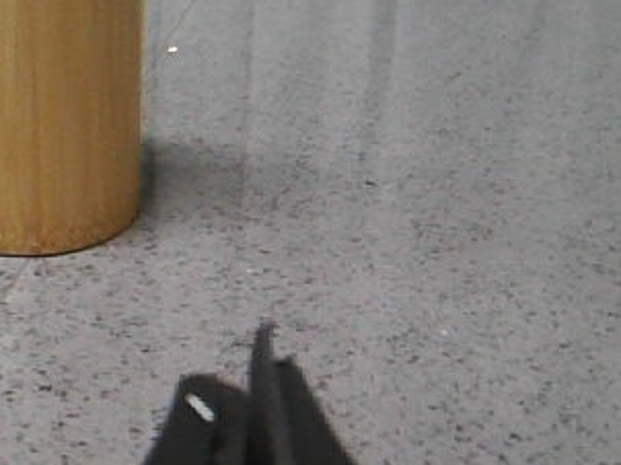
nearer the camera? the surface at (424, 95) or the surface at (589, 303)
The surface at (589, 303) is closer.

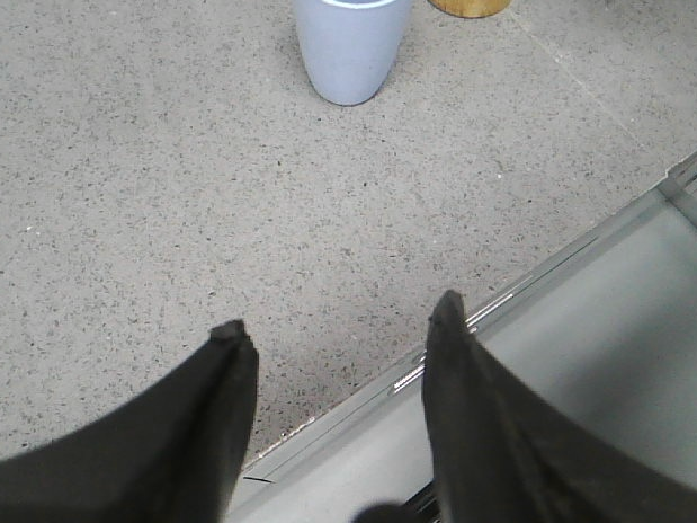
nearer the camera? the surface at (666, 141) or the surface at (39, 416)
The surface at (39, 416) is closer.

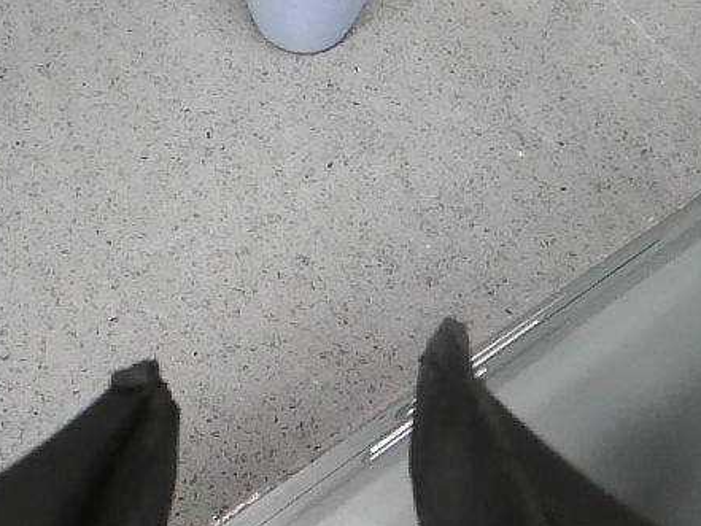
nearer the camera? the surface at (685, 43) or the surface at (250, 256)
The surface at (250, 256) is closer.

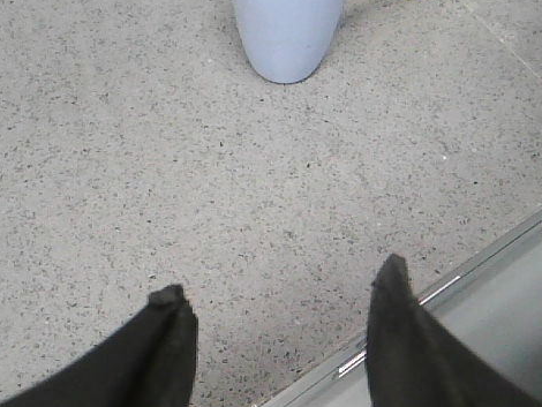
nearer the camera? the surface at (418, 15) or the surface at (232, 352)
The surface at (232, 352) is closer.

